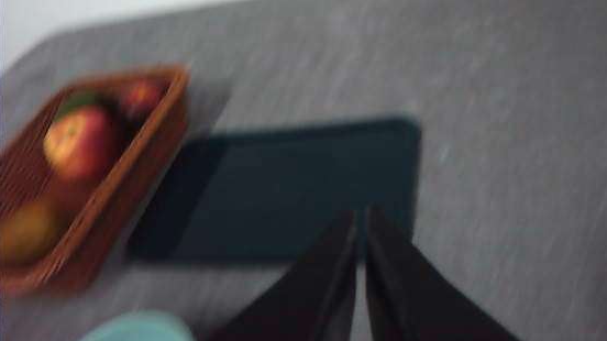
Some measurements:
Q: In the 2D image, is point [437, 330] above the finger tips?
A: No.
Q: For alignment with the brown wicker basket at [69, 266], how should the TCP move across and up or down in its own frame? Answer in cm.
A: The gripper should go 24.3 cm to the left and 20.8 cm down.
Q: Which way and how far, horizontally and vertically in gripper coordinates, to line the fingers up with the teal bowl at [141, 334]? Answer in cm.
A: The sideways and vertical offset from the gripper's axis to the teal bowl at [141, 334] is 15.0 cm to the left and 20.0 cm down.
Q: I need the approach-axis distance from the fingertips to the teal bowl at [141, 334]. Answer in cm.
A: 15.7 cm ahead.
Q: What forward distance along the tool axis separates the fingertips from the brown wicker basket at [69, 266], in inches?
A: Roughly 9.3 in ahead of the tips.
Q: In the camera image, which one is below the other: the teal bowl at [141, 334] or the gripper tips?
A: In the camera image, the teal bowl at [141, 334] is below the gripper tips.
